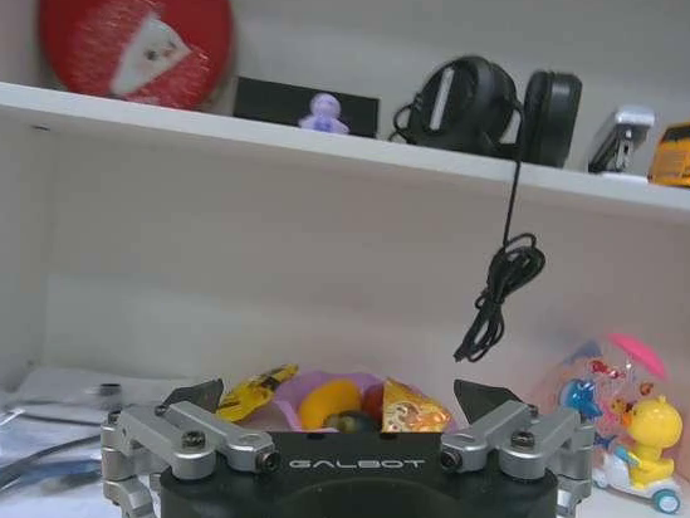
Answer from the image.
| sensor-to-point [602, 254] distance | 72 cm |
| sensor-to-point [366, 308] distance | 69 cm |
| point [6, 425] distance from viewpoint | 42 cm |
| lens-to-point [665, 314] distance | 74 cm |
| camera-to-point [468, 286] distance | 70 cm |
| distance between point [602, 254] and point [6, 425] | 75 cm |
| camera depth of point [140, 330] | 66 cm |
